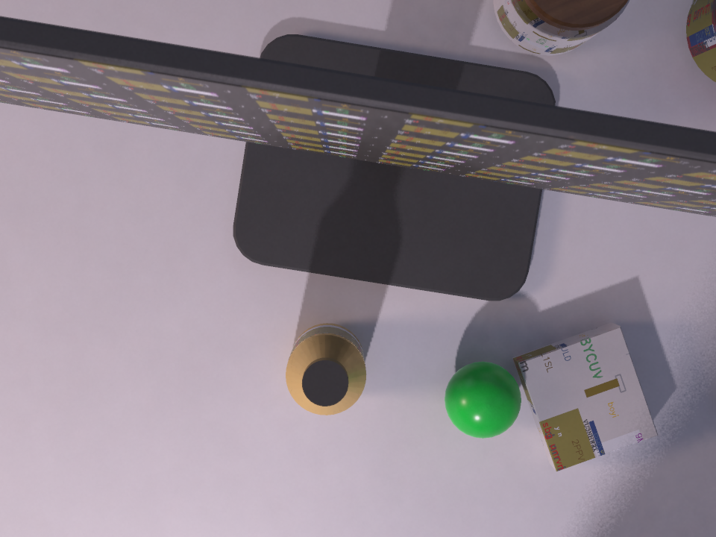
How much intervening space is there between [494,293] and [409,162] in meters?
0.24

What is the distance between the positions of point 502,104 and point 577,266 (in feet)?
1.70

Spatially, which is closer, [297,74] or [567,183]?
[297,74]

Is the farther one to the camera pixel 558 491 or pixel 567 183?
pixel 558 491

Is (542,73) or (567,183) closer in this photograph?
(567,183)

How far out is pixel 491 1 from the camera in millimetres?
820

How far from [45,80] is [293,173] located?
1.276 ft

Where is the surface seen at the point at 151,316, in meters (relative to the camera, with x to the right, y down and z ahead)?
(-0.153, 0.036, 0.829)

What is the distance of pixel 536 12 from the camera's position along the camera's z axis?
2.354 ft

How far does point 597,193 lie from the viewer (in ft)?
2.05

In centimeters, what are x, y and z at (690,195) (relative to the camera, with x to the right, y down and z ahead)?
(15.1, -3.3, 50.9)

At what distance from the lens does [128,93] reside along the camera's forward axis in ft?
1.43

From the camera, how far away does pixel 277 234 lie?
0.82 meters

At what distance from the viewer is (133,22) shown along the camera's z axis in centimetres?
81.7

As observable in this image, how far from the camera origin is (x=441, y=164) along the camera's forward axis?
1.911ft

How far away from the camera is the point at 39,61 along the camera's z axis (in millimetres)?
358

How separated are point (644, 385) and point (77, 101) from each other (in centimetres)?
49.1
